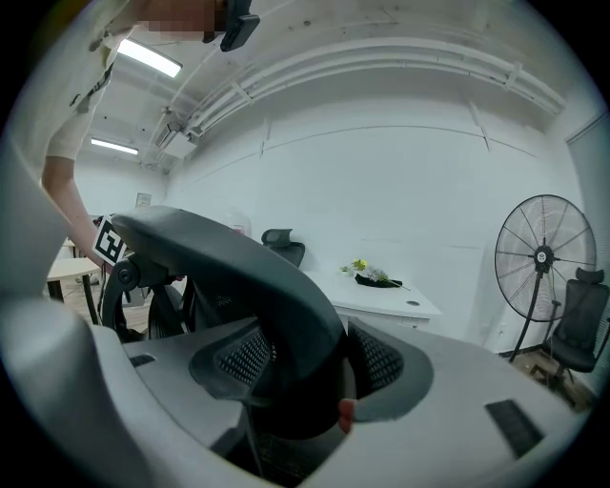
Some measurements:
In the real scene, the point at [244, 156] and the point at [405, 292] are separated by 260 cm, point to point.
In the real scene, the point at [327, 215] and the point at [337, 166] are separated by 53 cm, point to point.
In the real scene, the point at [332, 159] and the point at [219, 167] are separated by 212 cm, point to point.
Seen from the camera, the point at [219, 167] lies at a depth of 225 cm.
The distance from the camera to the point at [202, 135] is 266 cm.
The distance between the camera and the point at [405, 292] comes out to 82 cm.
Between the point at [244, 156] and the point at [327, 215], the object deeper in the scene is the point at [244, 156].
